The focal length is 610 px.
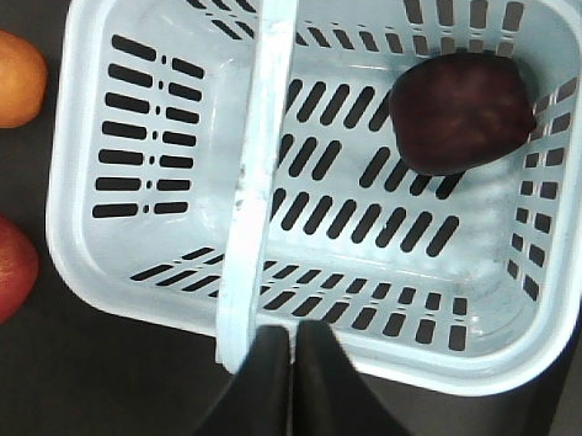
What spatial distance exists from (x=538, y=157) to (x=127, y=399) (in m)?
0.356

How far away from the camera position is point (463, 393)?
27.3 cm

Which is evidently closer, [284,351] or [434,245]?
[284,351]

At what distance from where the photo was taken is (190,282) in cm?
35.0

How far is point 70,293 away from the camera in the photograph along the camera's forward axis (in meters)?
0.500

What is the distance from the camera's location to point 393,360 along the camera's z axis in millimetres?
289

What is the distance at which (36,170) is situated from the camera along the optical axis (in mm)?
503

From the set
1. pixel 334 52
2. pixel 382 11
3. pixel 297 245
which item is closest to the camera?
pixel 382 11

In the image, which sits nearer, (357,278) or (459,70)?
(459,70)

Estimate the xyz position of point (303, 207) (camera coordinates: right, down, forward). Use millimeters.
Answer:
(8, -7, 443)

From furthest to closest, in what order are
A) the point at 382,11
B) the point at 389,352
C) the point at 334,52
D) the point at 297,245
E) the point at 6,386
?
the point at 6,386 → the point at 297,245 → the point at 334,52 → the point at 382,11 → the point at 389,352

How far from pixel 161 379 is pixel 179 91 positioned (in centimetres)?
22.5

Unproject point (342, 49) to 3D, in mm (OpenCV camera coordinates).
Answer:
(33, -109, 395)

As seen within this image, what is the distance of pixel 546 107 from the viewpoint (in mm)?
334

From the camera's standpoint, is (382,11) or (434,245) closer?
(382,11)

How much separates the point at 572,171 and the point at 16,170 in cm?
42.5

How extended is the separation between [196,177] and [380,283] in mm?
154

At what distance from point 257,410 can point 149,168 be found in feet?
1.072

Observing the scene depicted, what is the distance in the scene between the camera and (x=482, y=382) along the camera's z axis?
27.2 cm

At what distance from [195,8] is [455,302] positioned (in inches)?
9.46

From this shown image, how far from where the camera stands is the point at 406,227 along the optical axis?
425 millimetres

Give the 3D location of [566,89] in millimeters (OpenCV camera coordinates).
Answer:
(134, -63, 299)

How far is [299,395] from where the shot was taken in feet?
0.327
